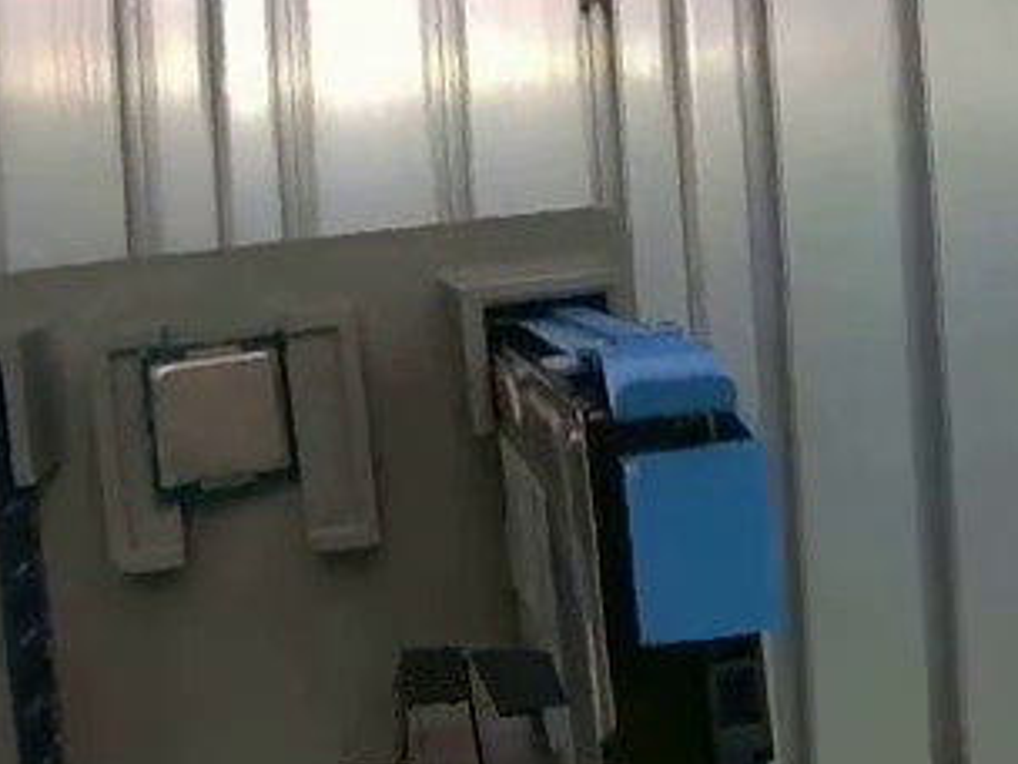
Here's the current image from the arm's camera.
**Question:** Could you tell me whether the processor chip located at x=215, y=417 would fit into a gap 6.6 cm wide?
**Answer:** Yes.

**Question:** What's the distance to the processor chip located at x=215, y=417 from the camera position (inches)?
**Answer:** 12.6 in, roughly.

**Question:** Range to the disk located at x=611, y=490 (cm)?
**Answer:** It's 18.5 cm away.

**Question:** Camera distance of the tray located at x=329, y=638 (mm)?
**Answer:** Close to 329 mm.

